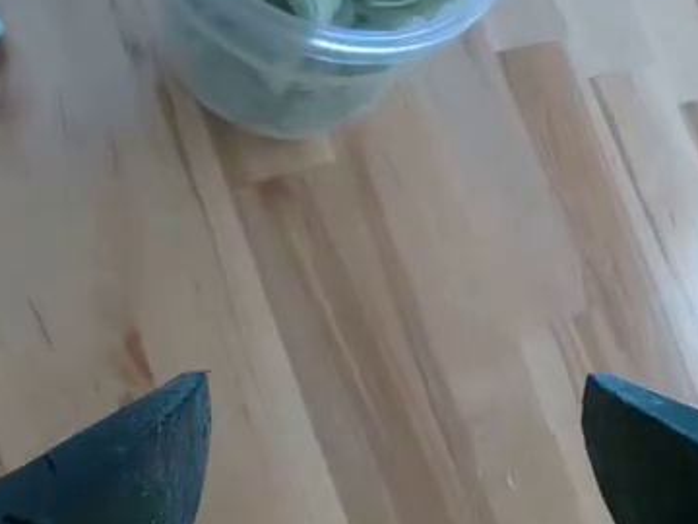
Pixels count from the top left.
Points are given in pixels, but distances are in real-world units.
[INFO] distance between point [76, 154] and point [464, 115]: 15 cm.
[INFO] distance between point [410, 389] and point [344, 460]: 4 cm.
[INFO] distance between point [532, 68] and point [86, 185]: 19 cm.
